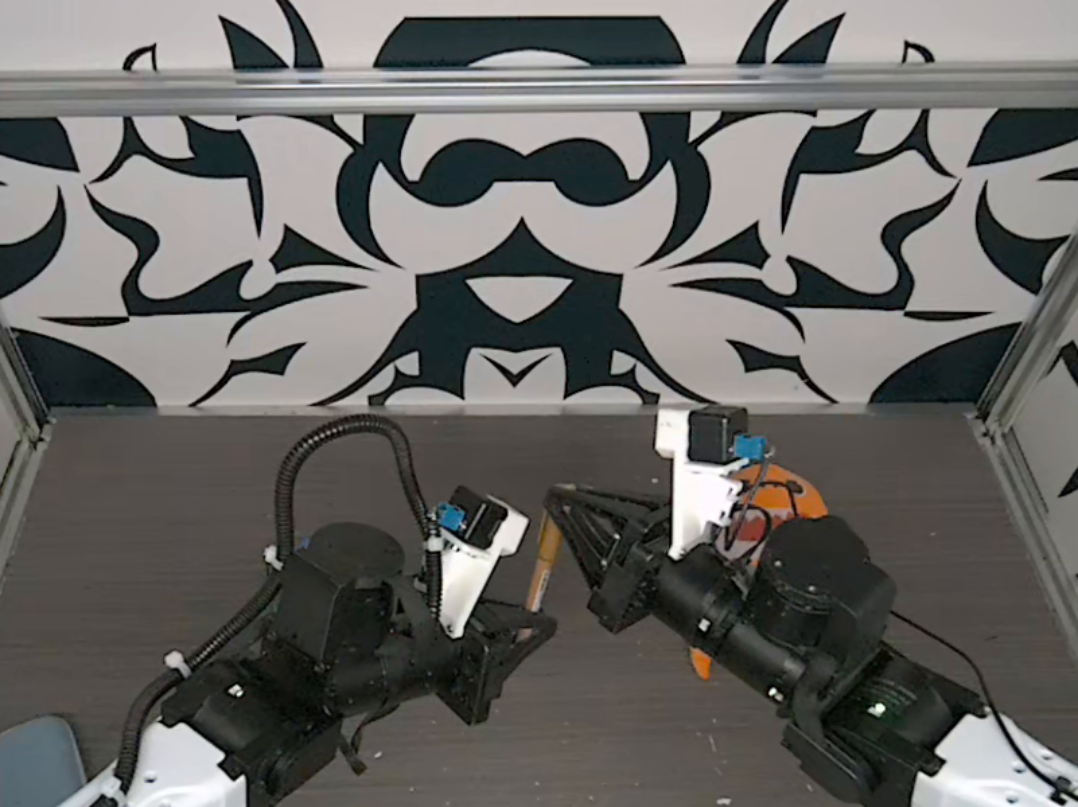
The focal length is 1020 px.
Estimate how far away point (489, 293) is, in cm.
117.9
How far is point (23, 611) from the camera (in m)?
1.06
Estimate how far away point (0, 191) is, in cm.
106.2
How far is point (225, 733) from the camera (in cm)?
55.6
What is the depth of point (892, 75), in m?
0.97
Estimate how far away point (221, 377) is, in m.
1.25
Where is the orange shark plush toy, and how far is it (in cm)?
(775, 494), 104.3 cm
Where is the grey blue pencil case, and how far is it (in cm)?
(18, 755), 92.4 cm
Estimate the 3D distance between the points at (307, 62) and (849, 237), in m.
0.60
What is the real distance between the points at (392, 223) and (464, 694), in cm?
62.2
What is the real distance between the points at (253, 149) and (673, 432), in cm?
63.2
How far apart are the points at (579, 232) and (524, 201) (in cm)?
7.3
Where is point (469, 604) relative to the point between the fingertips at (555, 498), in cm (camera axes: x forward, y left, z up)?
-4.4, 5.9, -7.0
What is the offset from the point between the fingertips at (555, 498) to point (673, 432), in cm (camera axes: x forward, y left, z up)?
-8.8, -6.4, 3.8
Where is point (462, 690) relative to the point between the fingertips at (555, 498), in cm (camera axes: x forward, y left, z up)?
-3.3, 6.4, -12.7
